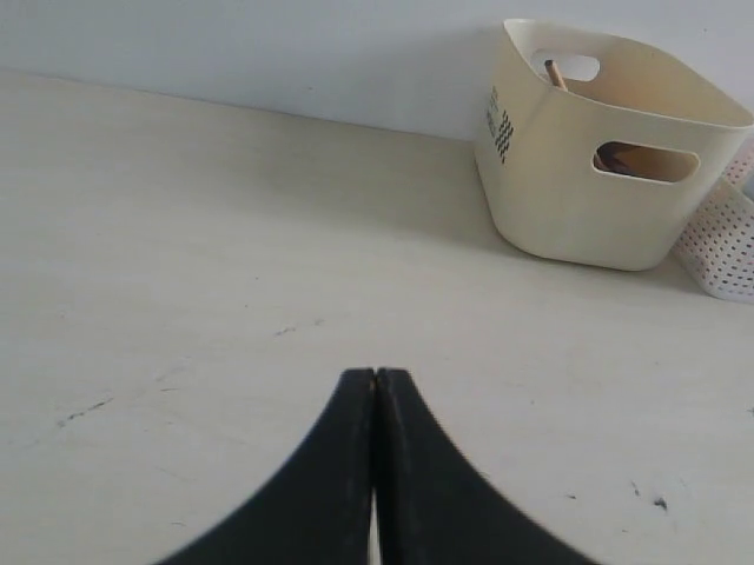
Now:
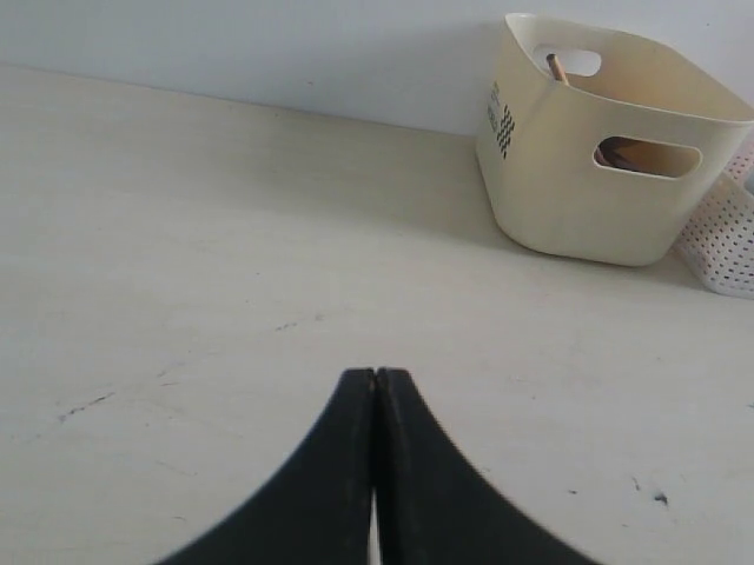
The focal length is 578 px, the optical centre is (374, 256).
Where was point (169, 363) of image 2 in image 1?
[168, 368]
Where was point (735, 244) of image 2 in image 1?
[733, 248]
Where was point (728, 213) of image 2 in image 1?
[726, 218]
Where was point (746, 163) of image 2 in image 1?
[744, 167]
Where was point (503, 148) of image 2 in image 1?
[502, 154]
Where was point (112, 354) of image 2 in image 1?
[111, 360]
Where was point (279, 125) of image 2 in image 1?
[279, 130]
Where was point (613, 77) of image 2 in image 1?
[611, 82]
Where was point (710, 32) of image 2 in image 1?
[708, 37]
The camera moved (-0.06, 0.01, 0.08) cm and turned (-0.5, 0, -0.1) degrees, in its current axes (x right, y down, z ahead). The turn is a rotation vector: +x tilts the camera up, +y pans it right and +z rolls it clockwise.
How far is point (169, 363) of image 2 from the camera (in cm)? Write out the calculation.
Same point in image 1: (168, 368)
Lens distortion: small
Corrected for the turn = (168, 368) rotated by (0.5, 0, 0.1) degrees = (168, 362)
Shift in x = 168 - 169 = -1 px, too small to triangulate
Depth by eye ≈ 33.6 cm
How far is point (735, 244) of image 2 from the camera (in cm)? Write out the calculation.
Same point in image 1: (733, 248)
Lens distortion: small
Corrected for the turn = (733, 248) rotated by (0.5, 0, 0.1) degrees = (733, 244)
Shift in x = 733 - 735 = -2 px, too small to triangulate
Depth by eye ≈ 47.6 cm
